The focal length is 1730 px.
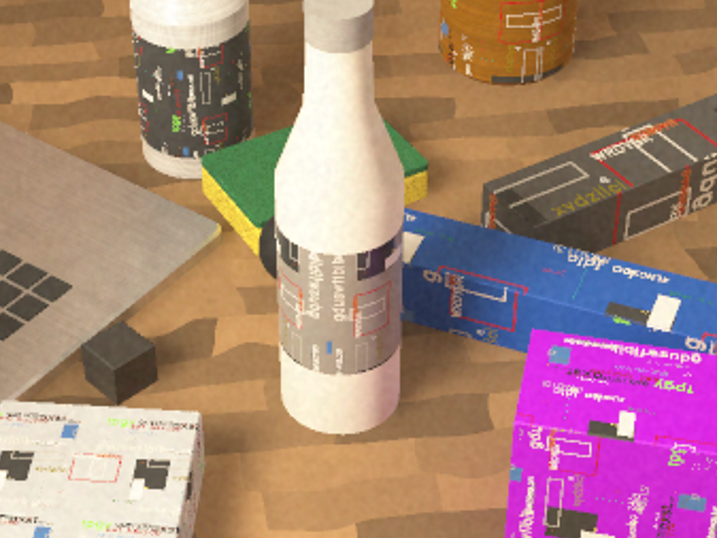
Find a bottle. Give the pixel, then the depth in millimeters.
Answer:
[190,49], 968 millimeters

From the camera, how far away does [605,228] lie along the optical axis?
96.6cm

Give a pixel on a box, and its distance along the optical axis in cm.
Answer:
(562,294), 88.6 cm

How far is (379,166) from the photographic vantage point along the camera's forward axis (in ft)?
2.549

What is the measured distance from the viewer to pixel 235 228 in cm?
98.6

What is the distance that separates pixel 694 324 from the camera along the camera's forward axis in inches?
34.24

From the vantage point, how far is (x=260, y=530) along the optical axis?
816 millimetres

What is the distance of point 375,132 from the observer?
0.772 meters

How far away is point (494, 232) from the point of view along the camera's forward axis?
0.924 m

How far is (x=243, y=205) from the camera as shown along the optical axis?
37.95 inches
